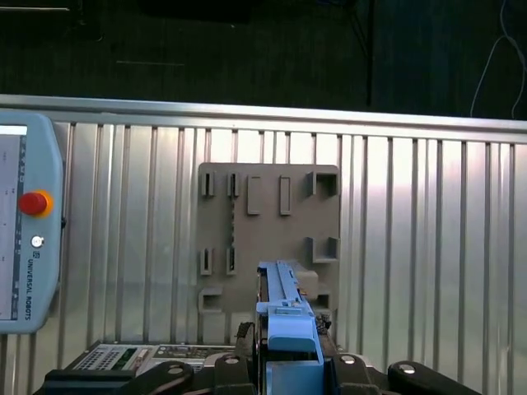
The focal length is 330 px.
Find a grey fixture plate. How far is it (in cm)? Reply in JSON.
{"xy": [267, 239], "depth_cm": 47.6}
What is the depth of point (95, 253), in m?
0.470
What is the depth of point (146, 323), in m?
0.470
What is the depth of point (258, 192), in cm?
47.0
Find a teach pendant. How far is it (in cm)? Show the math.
Pixel: (25, 239)
Edge pixels: (31, 113), (31, 332)
Apparent size = 332 - 113 = 219 px
True size ≈ 29.0 cm
Distance from the camera = focal length · true size / apparent size = 330 · 29.0 / 219 = 43.7 cm
